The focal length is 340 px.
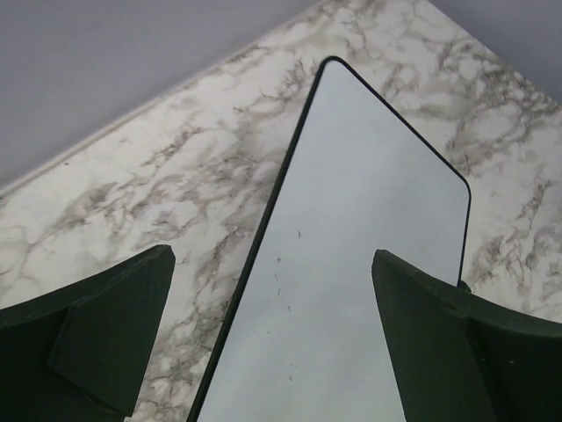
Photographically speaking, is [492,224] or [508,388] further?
[492,224]

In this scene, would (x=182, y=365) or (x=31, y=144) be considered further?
(x=31, y=144)

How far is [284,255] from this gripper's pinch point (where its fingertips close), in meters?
0.143

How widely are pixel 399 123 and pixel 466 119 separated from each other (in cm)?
24.4

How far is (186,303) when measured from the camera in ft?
1.395

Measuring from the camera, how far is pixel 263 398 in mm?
263

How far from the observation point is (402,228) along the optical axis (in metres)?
0.387

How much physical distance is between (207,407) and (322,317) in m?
0.118

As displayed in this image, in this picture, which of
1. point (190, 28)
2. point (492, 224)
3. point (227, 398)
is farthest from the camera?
point (492, 224)

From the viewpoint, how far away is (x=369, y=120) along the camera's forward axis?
1.240 feet

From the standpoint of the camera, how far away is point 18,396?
0.067 metres

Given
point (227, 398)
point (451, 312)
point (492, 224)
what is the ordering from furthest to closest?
point (492, 224) > point (227, 398) > point (451, 312)

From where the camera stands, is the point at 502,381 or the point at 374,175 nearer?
the point at 502,381

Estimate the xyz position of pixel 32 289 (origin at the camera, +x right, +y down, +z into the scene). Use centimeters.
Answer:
(-30.4, 9.0, 41.1)

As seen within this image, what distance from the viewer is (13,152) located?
0.425 metres

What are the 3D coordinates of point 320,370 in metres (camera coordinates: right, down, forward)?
(0.033, 0.134, 0.297)

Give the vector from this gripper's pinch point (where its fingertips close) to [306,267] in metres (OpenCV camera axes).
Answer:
(0.026, 0.027, 0.153)

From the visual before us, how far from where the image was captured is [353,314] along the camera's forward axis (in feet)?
1.070

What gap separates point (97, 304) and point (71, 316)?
0.037ft

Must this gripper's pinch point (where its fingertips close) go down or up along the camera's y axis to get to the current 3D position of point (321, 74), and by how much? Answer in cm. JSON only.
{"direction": "up", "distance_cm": 16.0}

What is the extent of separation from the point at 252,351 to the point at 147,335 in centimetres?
15.3

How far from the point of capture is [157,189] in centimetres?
47.3

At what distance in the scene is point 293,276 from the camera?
0.294 metres

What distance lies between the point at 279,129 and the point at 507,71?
0.450 metres

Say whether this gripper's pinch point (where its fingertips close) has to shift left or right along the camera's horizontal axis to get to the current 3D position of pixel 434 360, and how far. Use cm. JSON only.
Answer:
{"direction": "right", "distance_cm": 4.5}

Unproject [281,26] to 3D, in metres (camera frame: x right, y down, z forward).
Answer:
(-0.003, -0.333, 0.605)

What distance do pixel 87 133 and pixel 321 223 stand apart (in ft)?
1.239
